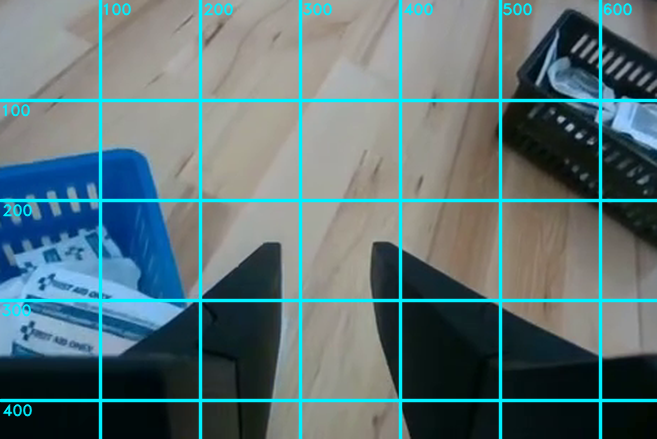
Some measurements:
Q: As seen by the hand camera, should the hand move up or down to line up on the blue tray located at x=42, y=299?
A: Down
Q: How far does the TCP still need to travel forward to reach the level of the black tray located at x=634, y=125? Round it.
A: Approximately 19 cm
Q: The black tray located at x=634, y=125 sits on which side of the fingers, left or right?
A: Right
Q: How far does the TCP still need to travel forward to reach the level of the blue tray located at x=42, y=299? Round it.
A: Approximately 3 cm
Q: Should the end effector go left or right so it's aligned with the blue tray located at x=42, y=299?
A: Left
